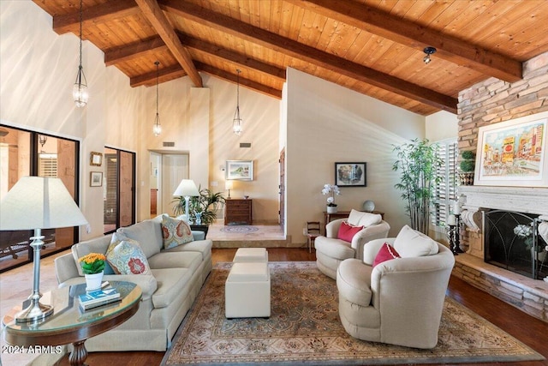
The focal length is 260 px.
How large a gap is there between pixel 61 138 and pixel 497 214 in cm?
719

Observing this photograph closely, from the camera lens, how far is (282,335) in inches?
93.1

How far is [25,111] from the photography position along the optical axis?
3863mm

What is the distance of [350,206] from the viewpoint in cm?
550

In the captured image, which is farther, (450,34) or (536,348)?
(450,34)

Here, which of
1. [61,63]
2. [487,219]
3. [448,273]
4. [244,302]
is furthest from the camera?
[61,63]

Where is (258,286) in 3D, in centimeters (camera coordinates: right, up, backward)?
(-16, -104, -260)

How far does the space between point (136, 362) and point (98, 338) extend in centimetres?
40

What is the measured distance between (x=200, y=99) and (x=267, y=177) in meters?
2.99

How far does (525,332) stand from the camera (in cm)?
245

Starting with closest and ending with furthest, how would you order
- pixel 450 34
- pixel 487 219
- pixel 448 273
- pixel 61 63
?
pixel 448 273 → pixel 450 34 → pixel 487 219 → pixel 61 63

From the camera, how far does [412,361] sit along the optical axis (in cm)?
204

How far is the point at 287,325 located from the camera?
253cm

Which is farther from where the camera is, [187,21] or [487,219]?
[187,21]

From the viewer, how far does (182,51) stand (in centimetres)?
568

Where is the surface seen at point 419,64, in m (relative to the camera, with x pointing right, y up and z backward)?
(2.18, 1.77, -3.89)

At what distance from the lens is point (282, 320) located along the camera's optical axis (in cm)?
262

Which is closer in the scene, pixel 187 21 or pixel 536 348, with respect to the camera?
pixel 536 348

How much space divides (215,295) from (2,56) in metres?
4.26

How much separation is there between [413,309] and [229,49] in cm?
563

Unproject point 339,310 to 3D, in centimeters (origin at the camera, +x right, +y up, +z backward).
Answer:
(65, -127, -259)

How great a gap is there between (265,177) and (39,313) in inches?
254

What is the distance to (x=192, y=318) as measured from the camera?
8.67ft
